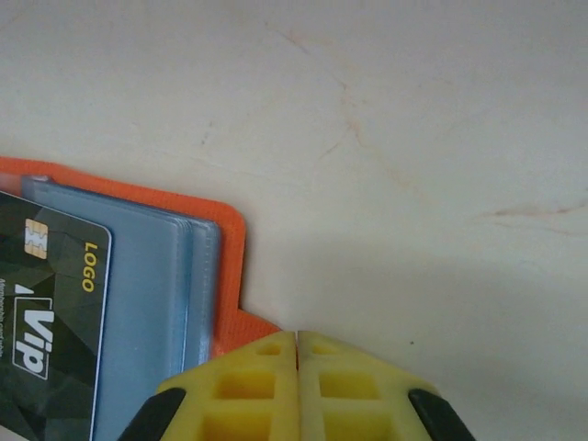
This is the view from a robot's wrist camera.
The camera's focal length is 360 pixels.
Compute the distance from the fingertips to the credit card at (x=53, y=253). Use metres. Round it.
0.08 metres.
